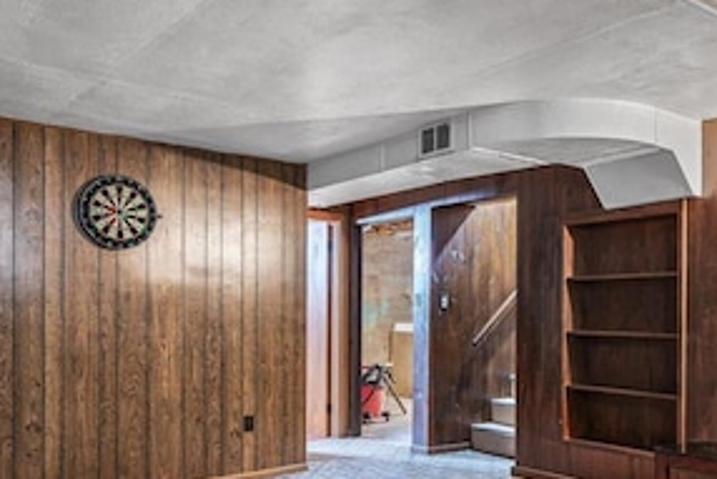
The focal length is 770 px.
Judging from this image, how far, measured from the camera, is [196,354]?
529cm

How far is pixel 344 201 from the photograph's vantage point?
6757mm

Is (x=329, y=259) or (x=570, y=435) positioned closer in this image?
(x=570, y=435)

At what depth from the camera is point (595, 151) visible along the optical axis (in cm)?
436

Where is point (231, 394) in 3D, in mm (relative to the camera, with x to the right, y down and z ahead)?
(-871, 1100, 5426)

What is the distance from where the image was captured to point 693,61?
11.1 ft

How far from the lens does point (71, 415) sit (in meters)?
4.78

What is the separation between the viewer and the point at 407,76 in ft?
12.2

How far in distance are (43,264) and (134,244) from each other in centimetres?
55

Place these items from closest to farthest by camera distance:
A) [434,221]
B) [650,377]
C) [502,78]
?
[502,78]
[650,377]
[434,221]

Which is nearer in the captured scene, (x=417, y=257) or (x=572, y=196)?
(x=572, y=196)

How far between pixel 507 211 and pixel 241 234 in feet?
9.32

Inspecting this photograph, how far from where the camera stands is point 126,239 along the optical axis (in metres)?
5.07

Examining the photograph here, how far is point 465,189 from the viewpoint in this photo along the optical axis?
6.02 metres

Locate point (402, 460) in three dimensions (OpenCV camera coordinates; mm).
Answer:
(365, 1805, 6126)

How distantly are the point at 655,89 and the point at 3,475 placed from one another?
4149mm

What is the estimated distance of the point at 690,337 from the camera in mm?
4282

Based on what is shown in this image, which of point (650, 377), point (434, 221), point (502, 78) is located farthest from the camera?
point (434, 221)

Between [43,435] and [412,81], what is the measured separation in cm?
299

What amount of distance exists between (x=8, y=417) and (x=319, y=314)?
10.6 feet

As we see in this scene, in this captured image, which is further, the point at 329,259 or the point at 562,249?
the point at 329,259

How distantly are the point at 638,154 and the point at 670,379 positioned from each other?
4.67 ft

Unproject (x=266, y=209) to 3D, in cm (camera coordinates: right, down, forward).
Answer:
(-64, -20, 575)
